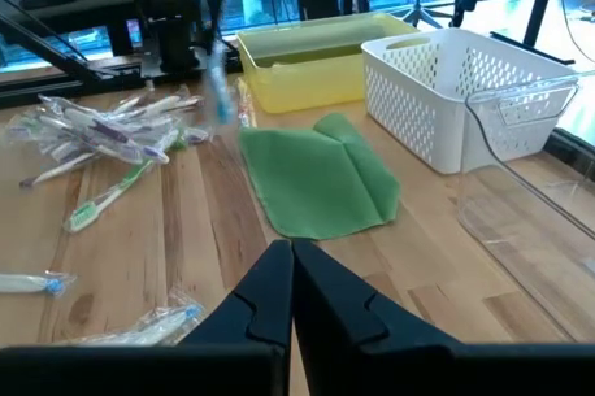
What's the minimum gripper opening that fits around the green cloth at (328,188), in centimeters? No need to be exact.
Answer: Approximately 13 cm
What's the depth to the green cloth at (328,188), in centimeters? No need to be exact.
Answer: Approximately 40 cm
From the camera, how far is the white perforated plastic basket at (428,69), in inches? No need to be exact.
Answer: Approximately 22 in
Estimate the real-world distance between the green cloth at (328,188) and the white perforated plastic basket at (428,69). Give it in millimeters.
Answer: Approximately 266 mm
